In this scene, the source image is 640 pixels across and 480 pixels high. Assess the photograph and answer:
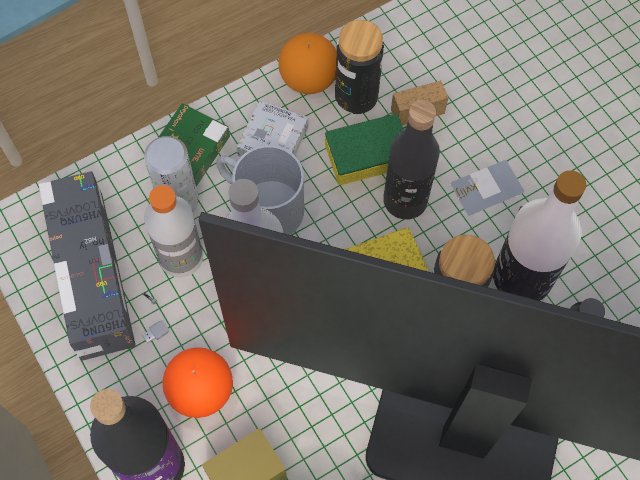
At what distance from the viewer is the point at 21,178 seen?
2400mm

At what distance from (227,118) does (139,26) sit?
95.8 cm

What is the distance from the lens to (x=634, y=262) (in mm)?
1329

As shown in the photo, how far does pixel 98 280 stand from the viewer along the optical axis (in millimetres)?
1239

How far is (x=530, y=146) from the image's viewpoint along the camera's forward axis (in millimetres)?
1395

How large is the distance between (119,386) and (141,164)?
309mm

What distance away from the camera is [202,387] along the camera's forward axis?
1.183 metres

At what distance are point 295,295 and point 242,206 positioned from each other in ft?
0.411

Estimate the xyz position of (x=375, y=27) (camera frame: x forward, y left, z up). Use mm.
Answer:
(1295, -71, 271)

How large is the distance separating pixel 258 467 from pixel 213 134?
0.459 meters

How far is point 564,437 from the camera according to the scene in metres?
1.135

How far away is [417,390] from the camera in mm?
1129

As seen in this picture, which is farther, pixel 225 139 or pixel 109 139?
pixel 109 139

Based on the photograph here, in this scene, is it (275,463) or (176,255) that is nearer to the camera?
(275,463)

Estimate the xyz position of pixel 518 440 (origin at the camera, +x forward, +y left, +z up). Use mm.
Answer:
(1226, -239, -242)

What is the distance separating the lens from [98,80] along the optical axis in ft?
8.225

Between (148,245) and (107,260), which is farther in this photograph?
(148,245)
